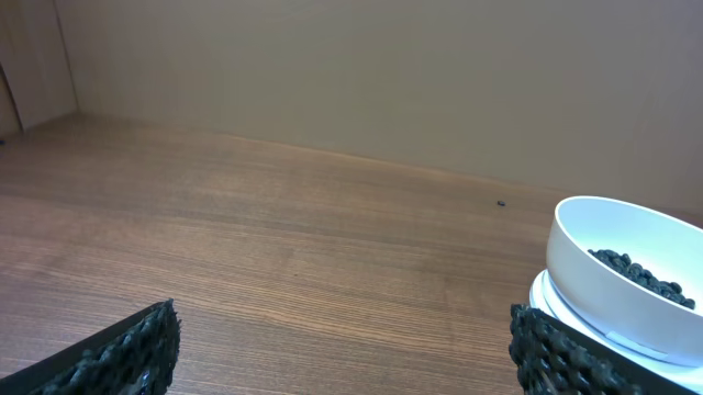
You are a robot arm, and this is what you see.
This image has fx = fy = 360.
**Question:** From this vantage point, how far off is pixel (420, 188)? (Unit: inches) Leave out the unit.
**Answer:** 21.7

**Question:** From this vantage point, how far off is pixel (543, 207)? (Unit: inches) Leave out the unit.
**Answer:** 21.5

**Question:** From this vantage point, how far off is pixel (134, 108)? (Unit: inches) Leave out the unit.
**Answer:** 25.1

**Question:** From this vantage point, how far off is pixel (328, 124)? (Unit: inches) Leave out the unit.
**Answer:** 24.0

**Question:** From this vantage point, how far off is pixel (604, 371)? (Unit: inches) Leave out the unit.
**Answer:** 2.5

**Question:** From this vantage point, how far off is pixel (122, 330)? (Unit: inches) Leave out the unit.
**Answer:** 2.9

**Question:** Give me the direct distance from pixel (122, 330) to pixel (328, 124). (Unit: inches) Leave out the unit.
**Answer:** 22.0

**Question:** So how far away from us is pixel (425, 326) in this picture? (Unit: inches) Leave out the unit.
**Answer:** 12.5

